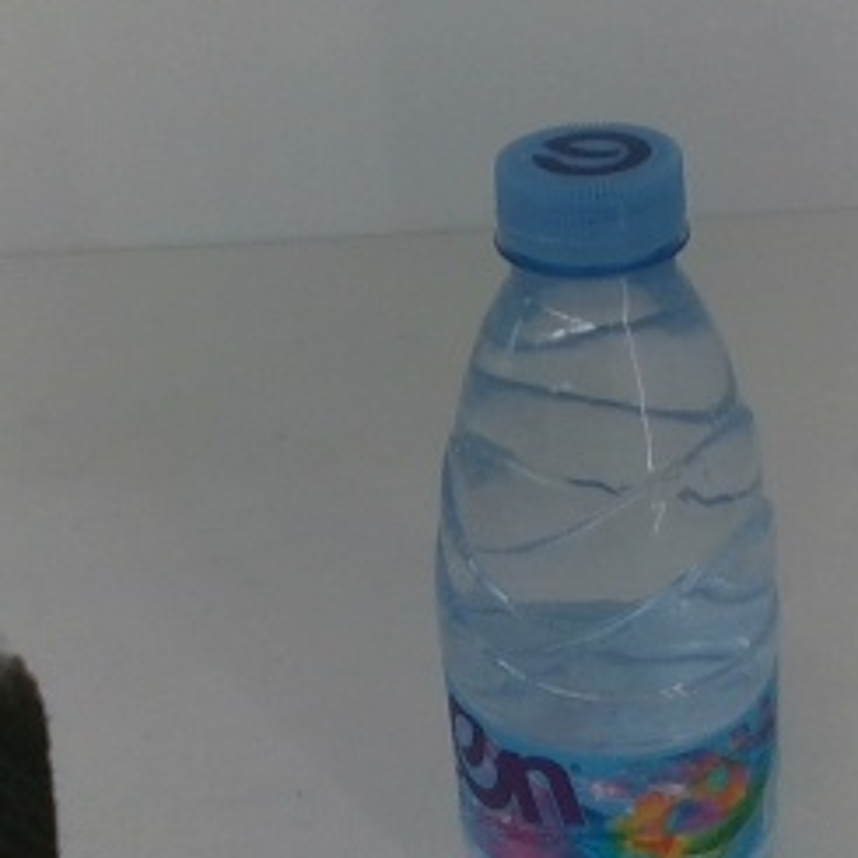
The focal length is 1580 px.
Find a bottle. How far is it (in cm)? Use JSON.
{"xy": [607, 523], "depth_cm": 26.7}
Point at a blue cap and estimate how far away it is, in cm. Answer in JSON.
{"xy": [593, 208], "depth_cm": 24.7}
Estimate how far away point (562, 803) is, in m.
0.289
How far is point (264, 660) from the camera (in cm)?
41.1
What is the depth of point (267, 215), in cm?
65.5
